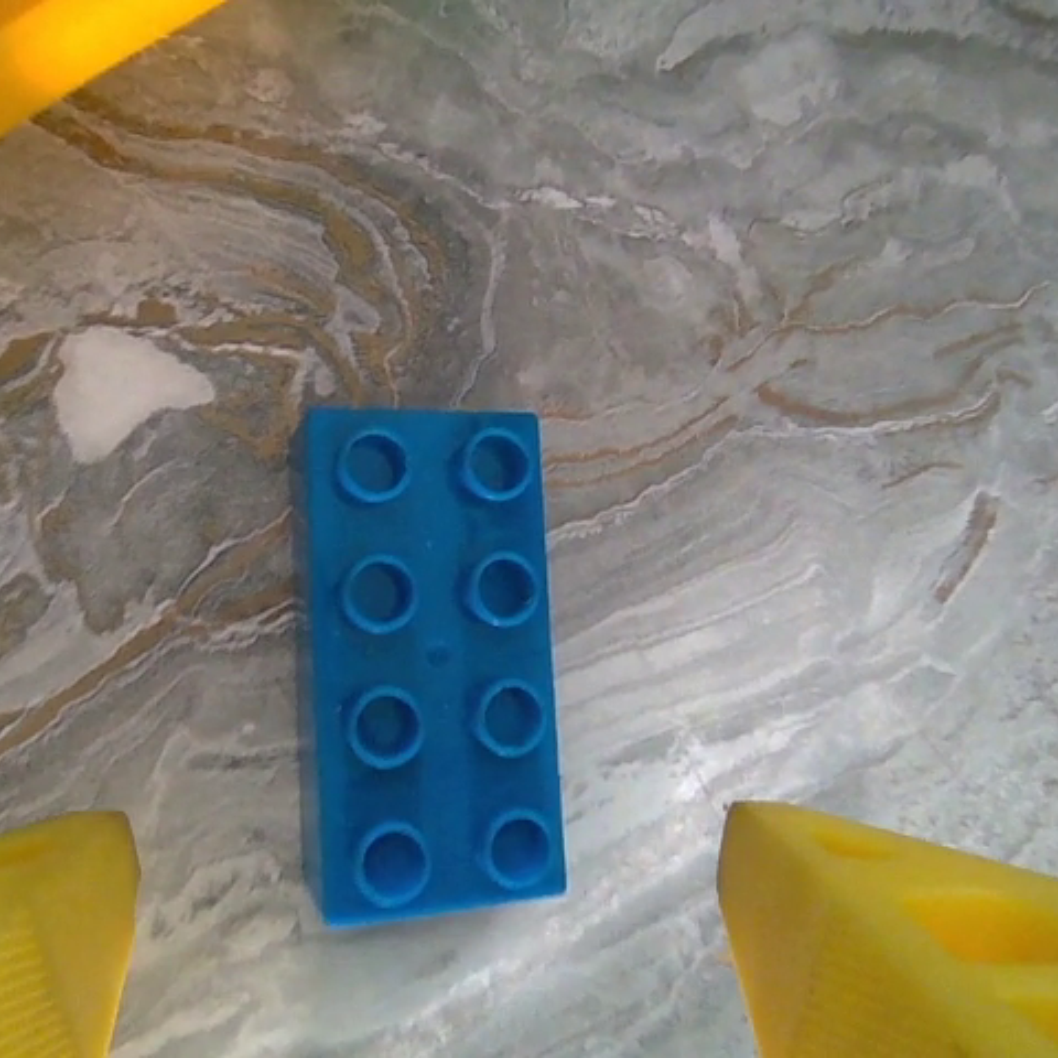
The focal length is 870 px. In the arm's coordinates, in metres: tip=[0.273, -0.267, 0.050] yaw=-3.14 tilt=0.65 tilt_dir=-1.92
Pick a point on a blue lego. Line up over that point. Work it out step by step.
Blue lego: at (428, 721)
Where the gripper would land: (397, 834)
Offset right in the image ~ 0.004 m
Offset up in the image ~ 0.014 m
Image right, in the arm's axes = (cos(yaw), sin(yaw)) = (cos(-3.14), sin(-3.14)) = (-1.000, -0.002)
Image up, in the arm's axes = (-sin(yaw), cos(yaw)) = (0.002, -1.000)
Move = offset right * image right + offset up * image up = 0.004 * (-1.000, -0.002) + 0.014 * (0.002, -1.000) = (-0.004, -0.014) m
New position = tip + move = (0.273, -0.267) + (-0.004, -0.014) = (0.269, -0.281) m
Distance to move = sqrt((-0.004)**2 + (-0.014)**2) = 0.015 m
Lined up already (within 0.02 m)? 0.015 < 0.02, so yes
